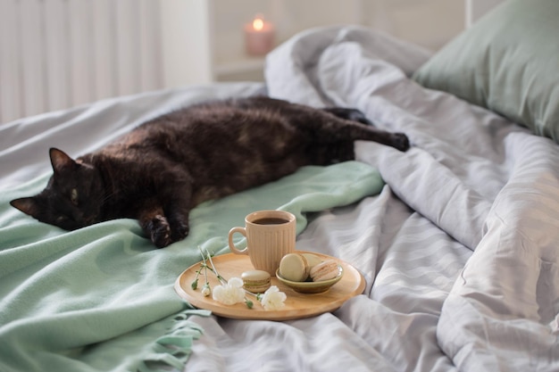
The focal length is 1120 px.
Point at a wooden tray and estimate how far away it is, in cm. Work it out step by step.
Pixel: (258, 312)
Edges: (174, 287), (360, 293)
Apparent span = √((360 − 174)² + (293 − 287)²) = 186 px
Real span ≈ 28.1 cm
Depth = focal length × real span ÷ apparent span = 1120 × 28.1 ÷ 186 = 169.2 cm
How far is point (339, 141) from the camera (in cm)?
237.2
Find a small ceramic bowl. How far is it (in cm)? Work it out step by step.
Pixel: (311, 284)
Edges: (278, 279), (338, 281)
Apparent span = √((338 − 278)² + (281 − 279)²) = 60 px
Real span ≈ 9.2 cm
Depth = focal length × real span ÷ apparent span = 1120 × 9.2 ÷ 60 = 171.7 cm
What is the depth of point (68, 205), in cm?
204.5
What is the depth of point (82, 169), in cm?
211.9
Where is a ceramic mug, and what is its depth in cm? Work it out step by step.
Pixel: (266, 238)
Edges: (248, 255), (292, 214)
Apparent span = √((292 − 248)² + (255 − 214)²) = 60 px
Real span ≈ 9.4 cm
Depth = focal length × real span ÷ apparent span = 1120 × 9.4 ÷ 60 = 175.5 cm
